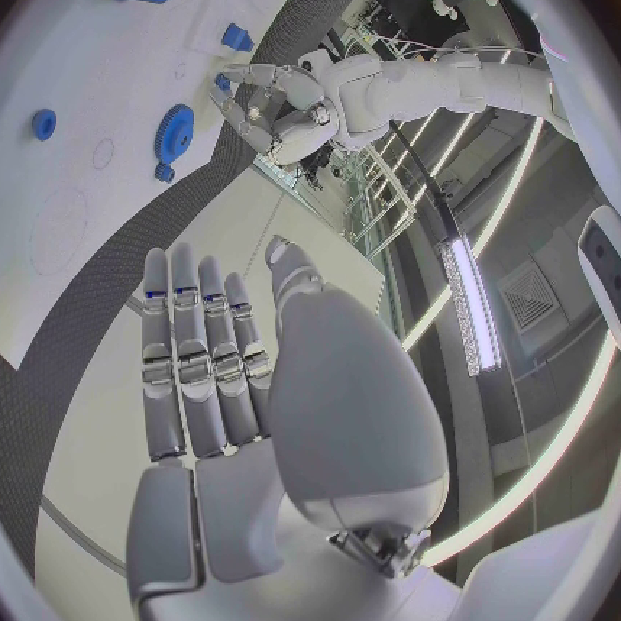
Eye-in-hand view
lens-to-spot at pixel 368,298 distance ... 137 centimetres
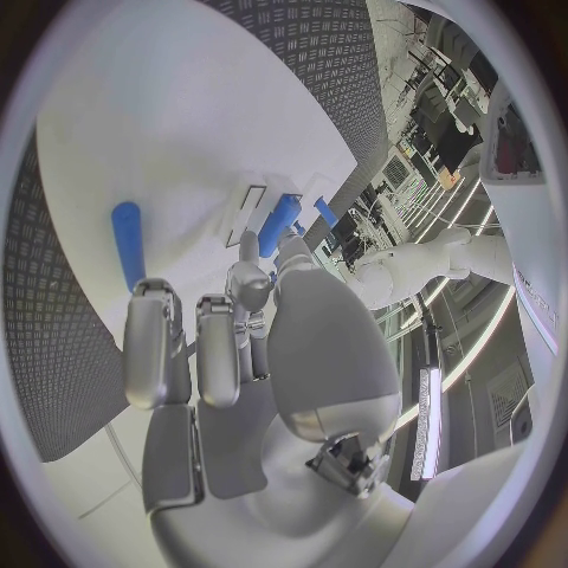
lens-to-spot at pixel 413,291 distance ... 31 centimetres
